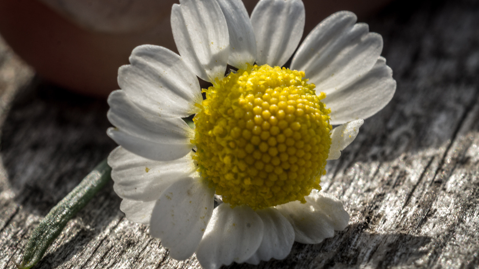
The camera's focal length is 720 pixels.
<question>Width of the daisy flower please. (in cm) Reply in plain English.</question>
<answer>I'd say 1.7 centimetres.</answer>
<question>What depth would a depth sensor at the camera report for the white petal seen at x=201, y=33? (in cm) Reply in plain English.</question>
<answer>Around 4.2 centimetres.</answer>
<question>Estimate how far from the lens the yellow disc floret is. (in cm) Reply in plain English.</question>
<answer>4.0 centimetres from the camera.</answer>
